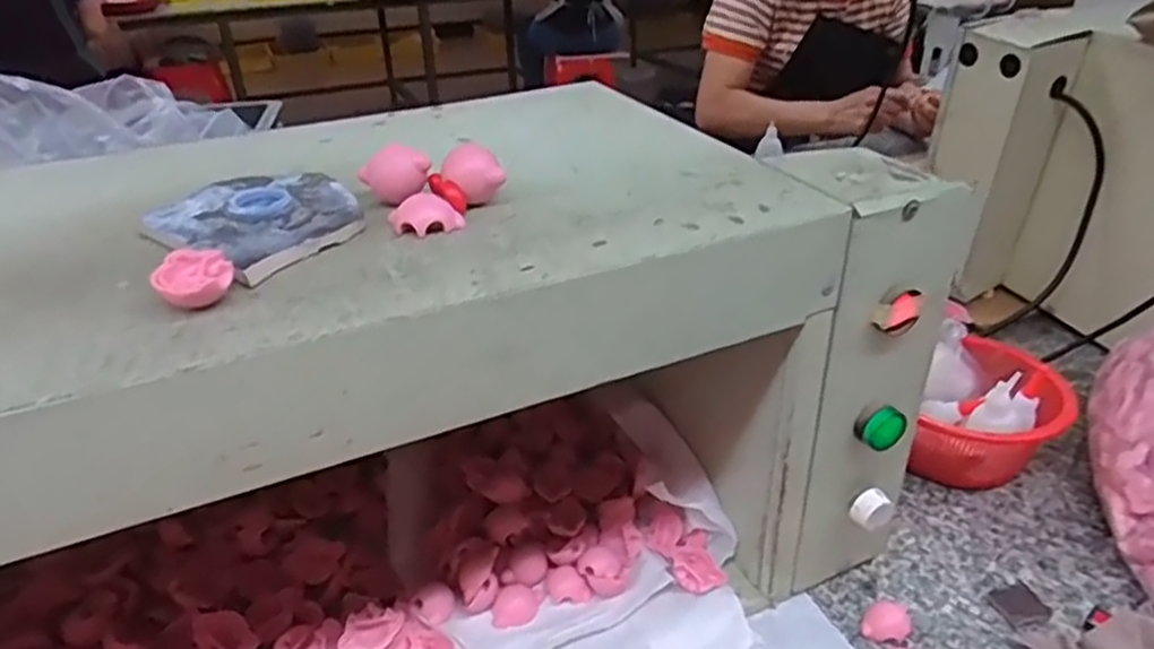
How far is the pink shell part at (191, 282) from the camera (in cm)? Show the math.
Endpoints: (149, 277), (234, 277)
True size ~ 3.3 cm
Size in the image = 234 - 149 = 85 px
Focal length ~ 760 px
Depth = focal length * true size / size in the image = 760 * 3.3 / 85 = 29.5 cm
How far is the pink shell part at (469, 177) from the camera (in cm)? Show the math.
Endpoints: (453, 148), (494, 194)
True size ~ 3.1 cm
Size in the image = sqrt((494 - 453)**2 + (194 - 148)**2) = 62 px
Depth = focal length * true size / size in the image = 760 * 3.1 / 62 = 38.0 cm
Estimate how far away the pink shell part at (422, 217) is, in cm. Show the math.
Endpoints: (393, 228), (460, 213)
True size ~ 3.2 cm
Size in the image = sqrt((460 - 393)**2 + (228 - 213)**2) = 69 px
Depth = focal length * true size / size in the image = 760 * 3.2 / 69 = 35.2 cm
